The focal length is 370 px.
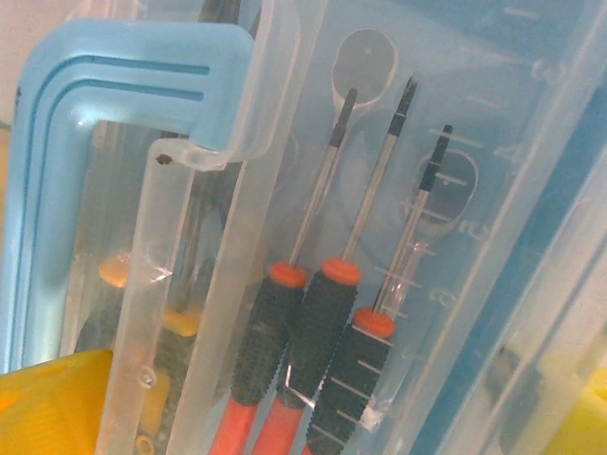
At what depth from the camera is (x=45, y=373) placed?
0.078m

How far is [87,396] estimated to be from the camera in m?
0.080

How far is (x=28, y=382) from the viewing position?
0.074 meters
